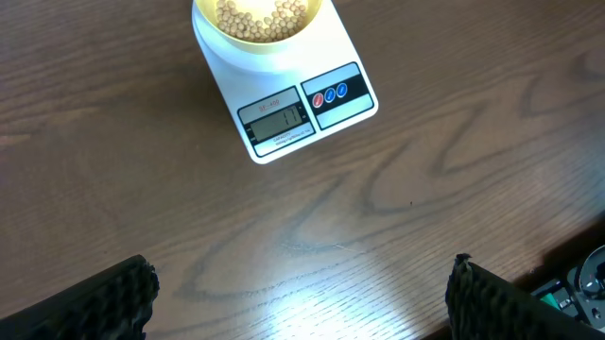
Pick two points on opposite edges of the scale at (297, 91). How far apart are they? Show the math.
Real size: about 15.0 cm
Edges: (219, 87), (345, 31)
Apparent size = sqrt((345 - 219)^2 + (87 - 31)^2) = 138 px
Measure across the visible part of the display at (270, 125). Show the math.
Real size: about 5.3 cm
Edges: (253, 133), (299, 113)
Apparent size = sqrt((299 - 253)^2 + (133 - 113)^2) = 50 px
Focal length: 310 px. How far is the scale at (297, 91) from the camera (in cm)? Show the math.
Distance from the camera = focal length * real size / apparent size = 310 * 15.0 / 138 = 33.7 cm
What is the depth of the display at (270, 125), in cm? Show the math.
Distance from the camera = focal length * real size / apparent size = 310 * 5.3 / 50 = 32.9 cm
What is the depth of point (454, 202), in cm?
35.2
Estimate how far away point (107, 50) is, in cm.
33.0
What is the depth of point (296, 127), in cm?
32.5
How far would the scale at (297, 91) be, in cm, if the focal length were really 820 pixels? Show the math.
Distance from the camera = focal length * real size / apparent size = 820 * 15.0 / 138 = 89.1 cm
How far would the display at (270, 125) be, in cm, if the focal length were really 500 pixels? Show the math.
Distance from the camera = focal length * real size / apparent size = 500 * 5.3 / 50 = 53.0 cm
